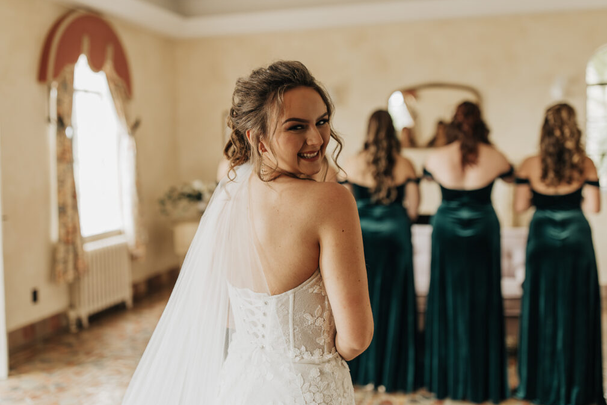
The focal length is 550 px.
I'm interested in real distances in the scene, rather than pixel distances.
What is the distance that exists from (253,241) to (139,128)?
511 centimetres

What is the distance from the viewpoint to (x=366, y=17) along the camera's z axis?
5.99m

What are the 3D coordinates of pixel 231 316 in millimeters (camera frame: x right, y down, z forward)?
(-193, 306, 1483)

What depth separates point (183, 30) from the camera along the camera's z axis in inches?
254

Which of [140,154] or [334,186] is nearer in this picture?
[334,186]

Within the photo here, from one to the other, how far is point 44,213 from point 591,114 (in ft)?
18.2

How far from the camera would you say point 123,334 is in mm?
4730

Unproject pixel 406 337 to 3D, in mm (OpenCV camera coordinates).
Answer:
(655, 854, 3510)

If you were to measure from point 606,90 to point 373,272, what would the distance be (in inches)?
160

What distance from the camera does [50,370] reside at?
391 cm

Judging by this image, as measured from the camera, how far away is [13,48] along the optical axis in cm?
422

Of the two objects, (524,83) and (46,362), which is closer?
(46,362)

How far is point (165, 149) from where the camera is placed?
21.6 ft

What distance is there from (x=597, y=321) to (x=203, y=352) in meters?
2.66

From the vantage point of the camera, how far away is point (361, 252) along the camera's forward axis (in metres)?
1.17

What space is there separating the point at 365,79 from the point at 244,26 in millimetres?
1511

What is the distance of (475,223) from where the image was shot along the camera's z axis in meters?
3.26

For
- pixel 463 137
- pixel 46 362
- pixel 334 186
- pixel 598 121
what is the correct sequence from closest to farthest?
pixel 334 186 → pixel 463 137 → pixel 46 362 → pixel 598 121

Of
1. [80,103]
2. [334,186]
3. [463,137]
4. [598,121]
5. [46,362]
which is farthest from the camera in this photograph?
[598,121]

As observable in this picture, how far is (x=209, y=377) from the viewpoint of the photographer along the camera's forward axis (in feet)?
4.71

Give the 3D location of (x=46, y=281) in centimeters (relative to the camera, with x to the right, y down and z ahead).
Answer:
(-213, 66, 460)

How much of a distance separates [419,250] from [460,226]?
1566mm

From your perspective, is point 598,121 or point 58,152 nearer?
point 58,152
